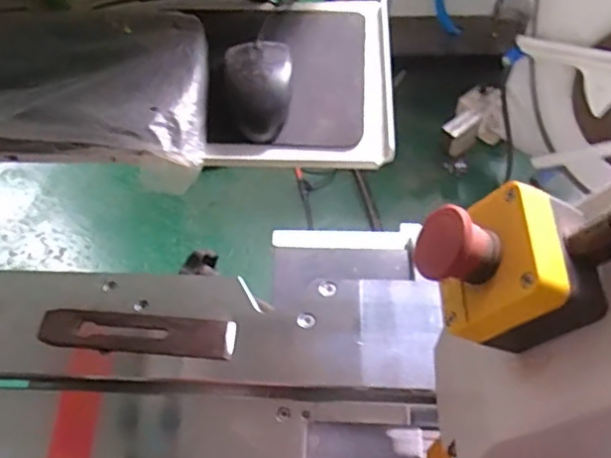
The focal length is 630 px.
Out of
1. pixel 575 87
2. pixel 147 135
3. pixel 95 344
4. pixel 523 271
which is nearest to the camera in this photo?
pixel 523 271

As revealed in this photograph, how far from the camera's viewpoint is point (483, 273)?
0.329 metres

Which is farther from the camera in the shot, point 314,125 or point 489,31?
point 489,31

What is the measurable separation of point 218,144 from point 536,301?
310mm

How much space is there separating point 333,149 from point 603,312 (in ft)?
0.884

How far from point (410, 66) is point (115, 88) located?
5.730 ft

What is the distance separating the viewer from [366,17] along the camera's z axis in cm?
62.5

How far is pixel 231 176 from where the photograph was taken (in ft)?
6.335

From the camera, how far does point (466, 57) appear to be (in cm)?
209.5

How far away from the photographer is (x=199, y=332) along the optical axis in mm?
590

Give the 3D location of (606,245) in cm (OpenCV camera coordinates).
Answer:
(14.5, 0.8, 31.4)

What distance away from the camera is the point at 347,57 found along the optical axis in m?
0.593

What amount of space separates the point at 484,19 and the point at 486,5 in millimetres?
44

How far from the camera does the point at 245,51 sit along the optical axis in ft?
1.846

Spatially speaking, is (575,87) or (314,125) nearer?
(314,125)

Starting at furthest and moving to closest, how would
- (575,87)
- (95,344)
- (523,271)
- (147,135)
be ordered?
(575,87) → (95,344) → (147,135) → (523,271)

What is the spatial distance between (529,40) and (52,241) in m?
1.419

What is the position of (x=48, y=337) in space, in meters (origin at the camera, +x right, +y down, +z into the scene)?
(-0.243, 0.103, 0.584)

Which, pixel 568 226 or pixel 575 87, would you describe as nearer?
pixel 568 226

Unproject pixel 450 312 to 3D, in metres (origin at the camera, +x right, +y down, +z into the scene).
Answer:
(0.078, 0.045, 0.345)

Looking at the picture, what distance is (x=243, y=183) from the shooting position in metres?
1.927

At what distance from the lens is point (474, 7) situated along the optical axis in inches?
78.02

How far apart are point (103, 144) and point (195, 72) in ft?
0.364
